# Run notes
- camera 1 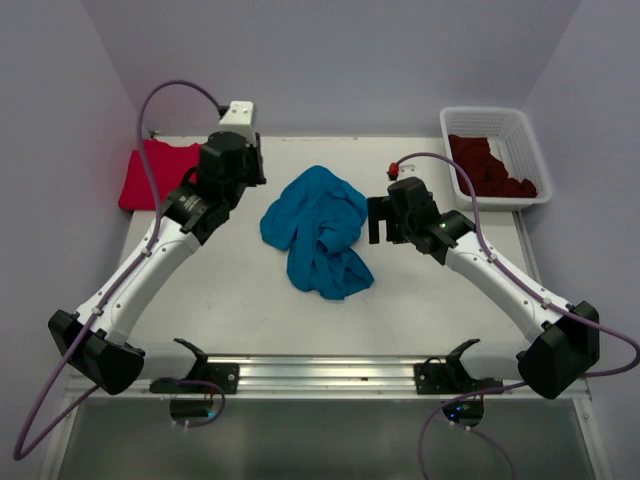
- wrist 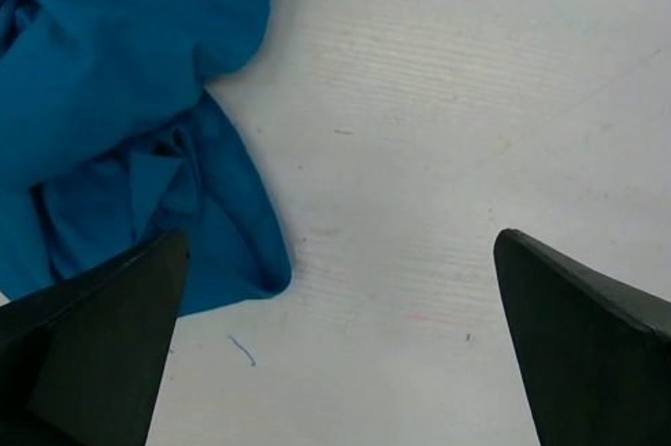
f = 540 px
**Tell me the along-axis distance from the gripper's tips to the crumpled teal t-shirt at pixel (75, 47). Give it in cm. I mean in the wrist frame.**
It's 10.9 cm.

